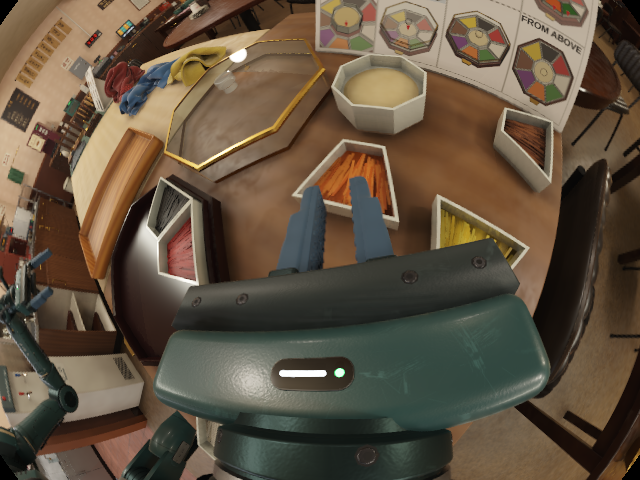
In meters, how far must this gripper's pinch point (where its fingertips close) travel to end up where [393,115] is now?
0.129

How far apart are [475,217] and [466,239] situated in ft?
0.071

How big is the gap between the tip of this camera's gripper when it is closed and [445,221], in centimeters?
11.0

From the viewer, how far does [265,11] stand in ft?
6.852

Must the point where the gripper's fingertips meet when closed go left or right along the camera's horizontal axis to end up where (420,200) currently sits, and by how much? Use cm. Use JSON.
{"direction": "right", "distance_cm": 9.1}

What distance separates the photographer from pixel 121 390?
99.6 cm

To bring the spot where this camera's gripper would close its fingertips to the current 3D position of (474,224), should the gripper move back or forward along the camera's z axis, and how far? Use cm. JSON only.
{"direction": "forward", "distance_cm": 3.1}

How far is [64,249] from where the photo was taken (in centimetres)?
143.6

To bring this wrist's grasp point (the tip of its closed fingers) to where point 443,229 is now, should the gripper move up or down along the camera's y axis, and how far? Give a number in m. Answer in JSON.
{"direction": "down", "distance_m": 0.020}

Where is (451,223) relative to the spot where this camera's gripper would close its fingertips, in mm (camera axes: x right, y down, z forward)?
(107, 15, 37)

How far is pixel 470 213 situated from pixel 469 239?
0.079 feet

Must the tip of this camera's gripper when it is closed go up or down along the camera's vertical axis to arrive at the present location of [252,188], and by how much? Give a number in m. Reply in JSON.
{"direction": "up", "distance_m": 0.035}

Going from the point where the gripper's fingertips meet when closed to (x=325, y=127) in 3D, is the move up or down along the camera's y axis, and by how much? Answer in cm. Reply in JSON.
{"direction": "up", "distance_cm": 11.3}

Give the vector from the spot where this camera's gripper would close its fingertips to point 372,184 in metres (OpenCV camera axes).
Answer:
(0.039, -0.023, 0.065)

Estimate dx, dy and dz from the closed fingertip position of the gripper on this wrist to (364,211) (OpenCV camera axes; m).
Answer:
(0.010, 0.016, -0.042)

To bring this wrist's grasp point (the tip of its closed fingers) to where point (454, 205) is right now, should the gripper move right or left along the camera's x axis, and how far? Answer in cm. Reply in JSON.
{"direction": "right", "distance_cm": 10.5}

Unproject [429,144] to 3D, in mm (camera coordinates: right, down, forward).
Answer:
(125, -109, 230)

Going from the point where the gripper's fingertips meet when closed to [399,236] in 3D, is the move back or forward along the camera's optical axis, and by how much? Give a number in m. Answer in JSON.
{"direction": "forward", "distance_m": 0.068}

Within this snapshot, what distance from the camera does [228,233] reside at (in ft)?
0.896

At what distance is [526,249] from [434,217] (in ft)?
0.313
